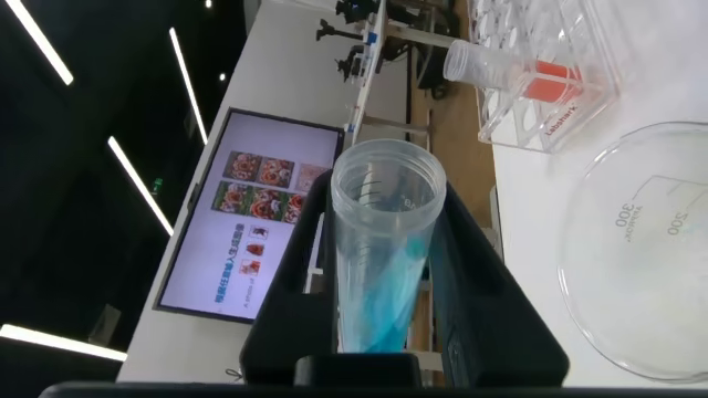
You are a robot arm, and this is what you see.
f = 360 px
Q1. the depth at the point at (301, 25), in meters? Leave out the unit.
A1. 4.38

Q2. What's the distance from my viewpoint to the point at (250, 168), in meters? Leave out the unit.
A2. 3.18

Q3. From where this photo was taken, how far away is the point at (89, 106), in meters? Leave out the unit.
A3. 4.01

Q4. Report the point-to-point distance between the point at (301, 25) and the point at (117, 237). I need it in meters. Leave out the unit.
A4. 3.53

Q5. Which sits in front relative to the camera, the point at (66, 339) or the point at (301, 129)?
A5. point at (301, 129)

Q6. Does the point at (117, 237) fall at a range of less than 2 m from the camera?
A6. no

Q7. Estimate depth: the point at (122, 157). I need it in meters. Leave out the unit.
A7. 4.45

